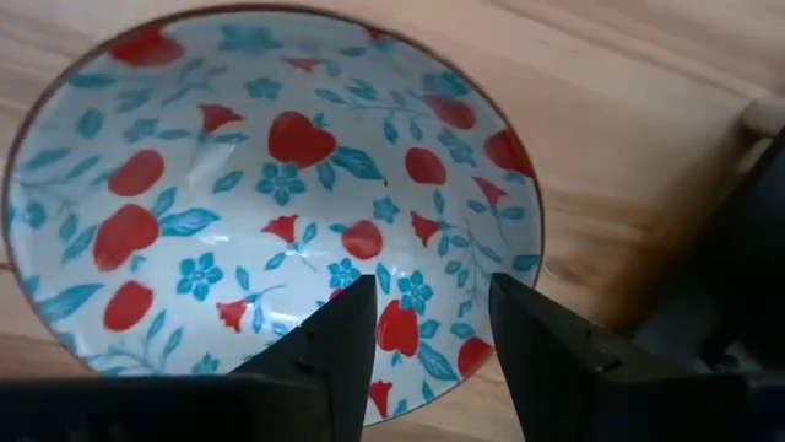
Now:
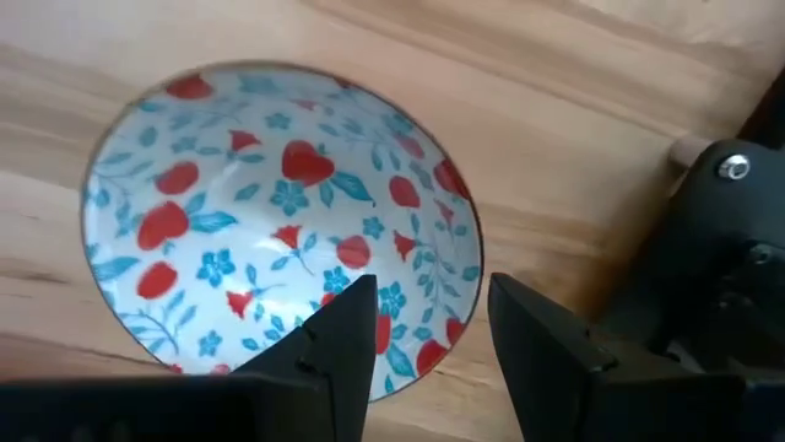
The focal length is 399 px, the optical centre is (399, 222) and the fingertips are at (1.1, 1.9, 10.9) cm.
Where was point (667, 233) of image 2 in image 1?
[739, 216]
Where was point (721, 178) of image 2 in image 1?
out of view
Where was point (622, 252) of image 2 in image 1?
[674, 236]
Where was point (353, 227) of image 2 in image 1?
[361, 212]
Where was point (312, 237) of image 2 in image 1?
[311, 227]
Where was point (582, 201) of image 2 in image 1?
[631, 178]
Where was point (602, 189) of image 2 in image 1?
[658, 163]
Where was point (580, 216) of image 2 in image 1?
[625, 195]
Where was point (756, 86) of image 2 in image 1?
out of view
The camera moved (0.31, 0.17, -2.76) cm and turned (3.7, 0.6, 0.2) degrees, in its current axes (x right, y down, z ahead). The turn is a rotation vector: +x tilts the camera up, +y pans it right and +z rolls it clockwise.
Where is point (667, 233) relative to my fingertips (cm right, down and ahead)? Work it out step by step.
In image 1: (739, 216)
Lens distortion: small
With the camera's turn undone = (739, 216) rotated by (-3.7, -0.6, -0.2) degrees = (732, 241)
Disparity in x = 732 - 667 = 65 px
Pixels from centre = 732 - 399 = 333 px
Depth = (focal length · move right - pixels from centre · move ahead) / disparity = (399 · 0.31 - 333 · (-2.76)) / 65 = (123.69 - (-919.08)) / 65 = 1042.77 / 65 = 16.0 cm
Right of the camera ≈ 10.9 cm
Down from the camera ≈ 0.5 cm
From the fingertips = (right, down, depth) - fingertips = (10.9, 0.5, 16.0) - (1.1, 1.9, 10.9) = (9.8, -1.4, 5.1) cm
If I closed now, would that point be between the fingertips? no
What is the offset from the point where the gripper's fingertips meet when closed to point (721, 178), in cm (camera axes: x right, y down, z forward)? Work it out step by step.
In image 1: out of view, so can't triangulate
Estimated depth ≈ 14.7 cm
Right of the camera = (x - centre x) · depth / focal length = (721 - 399) · 14.7 / 399 = 11.9 cm
Down from the camera = (y - centre y) · depth / focal length = (178 - 222) · 14.7 / 399 = -1.6 cm
From the fingertips = (right, down, depth) - fingertips = (11.9, -1.6, 14.7) - (1.1, 1.9, 10.9) = (10.8, -3.5, 3.8) cm
If I closed now, would that point be between the fingertips? no
